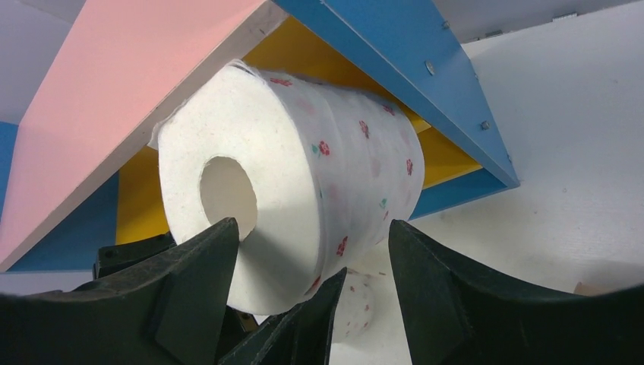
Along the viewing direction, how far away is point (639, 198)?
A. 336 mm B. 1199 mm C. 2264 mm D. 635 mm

A

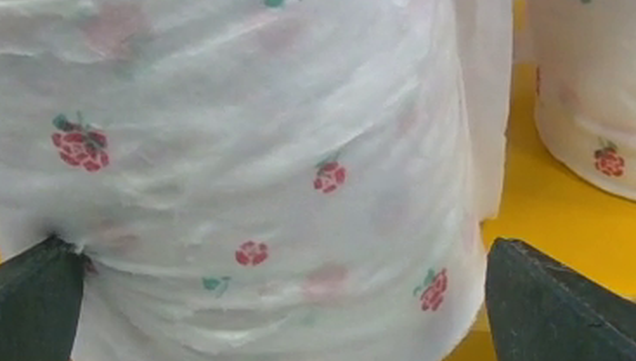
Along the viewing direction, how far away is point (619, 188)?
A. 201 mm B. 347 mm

A

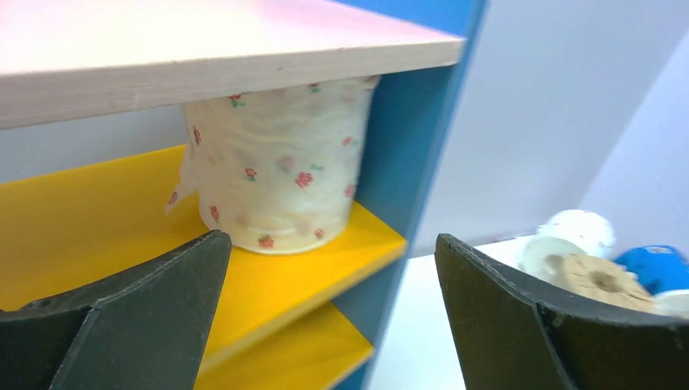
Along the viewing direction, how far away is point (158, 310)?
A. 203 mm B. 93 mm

B

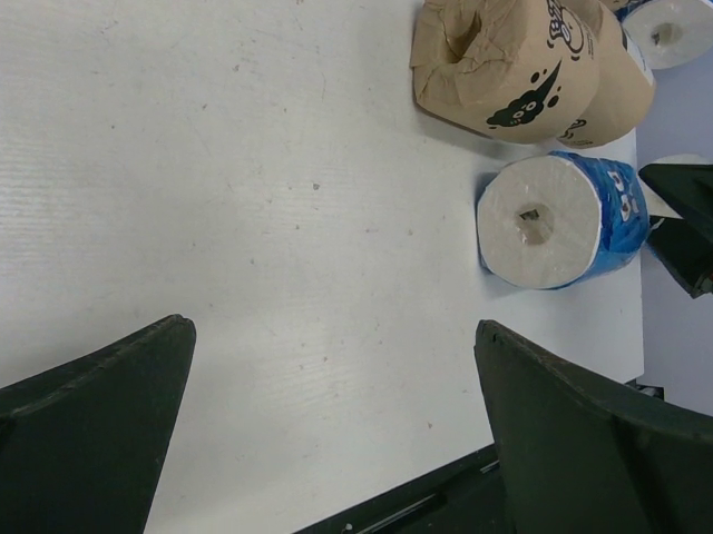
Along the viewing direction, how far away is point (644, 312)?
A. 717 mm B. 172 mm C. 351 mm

A

